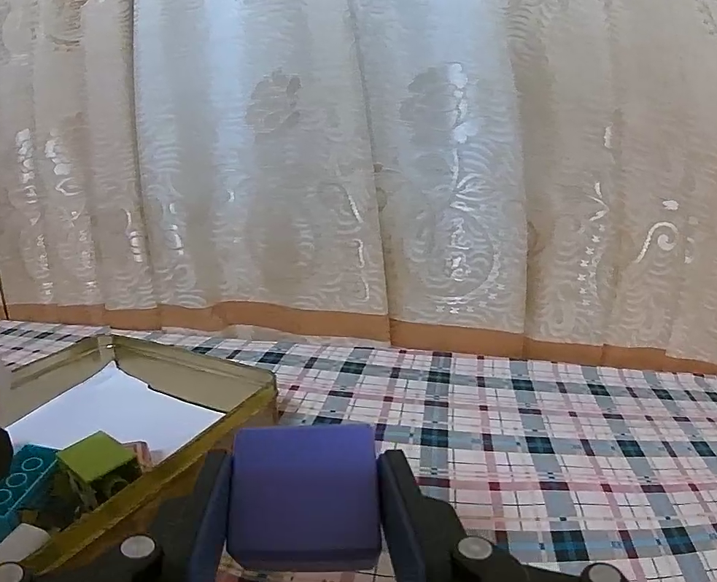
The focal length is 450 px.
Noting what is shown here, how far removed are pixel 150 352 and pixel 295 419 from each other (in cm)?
13.9

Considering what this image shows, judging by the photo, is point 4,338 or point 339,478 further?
point 4,338

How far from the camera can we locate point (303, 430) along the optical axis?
116mm

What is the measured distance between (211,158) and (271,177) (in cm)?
7.9

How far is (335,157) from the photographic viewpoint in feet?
1.434

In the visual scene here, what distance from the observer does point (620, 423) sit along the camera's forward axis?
1.109 ft

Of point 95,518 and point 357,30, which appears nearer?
point 95,518

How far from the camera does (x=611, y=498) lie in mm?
243

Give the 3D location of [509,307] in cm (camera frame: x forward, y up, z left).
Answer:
(46.1, -1.4, -16.2)

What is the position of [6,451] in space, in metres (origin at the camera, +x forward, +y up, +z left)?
(0.101, -0.047, 0.109)

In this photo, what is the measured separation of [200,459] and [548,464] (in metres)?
0.235

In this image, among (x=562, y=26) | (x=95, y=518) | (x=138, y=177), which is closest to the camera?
(x=95, y=518)

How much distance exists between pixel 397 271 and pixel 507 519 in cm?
29.4

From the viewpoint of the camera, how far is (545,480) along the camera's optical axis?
0.868 ft

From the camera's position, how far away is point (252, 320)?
1.722 feet

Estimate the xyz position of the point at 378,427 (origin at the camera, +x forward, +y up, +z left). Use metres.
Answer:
(0.333, -0.104, -0.016)

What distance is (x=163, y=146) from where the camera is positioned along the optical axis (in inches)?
17.78

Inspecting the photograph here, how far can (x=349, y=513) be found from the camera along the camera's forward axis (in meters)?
0.099

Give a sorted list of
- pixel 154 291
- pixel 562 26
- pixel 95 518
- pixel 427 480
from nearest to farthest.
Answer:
pixel 95 518
pixel 427 480
pixel 562 26
pixel 154 291

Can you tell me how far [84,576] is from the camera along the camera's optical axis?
54mm

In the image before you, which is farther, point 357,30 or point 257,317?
point 257,317

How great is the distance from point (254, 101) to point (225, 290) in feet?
0.742

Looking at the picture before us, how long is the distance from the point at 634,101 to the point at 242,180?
0.437 meters
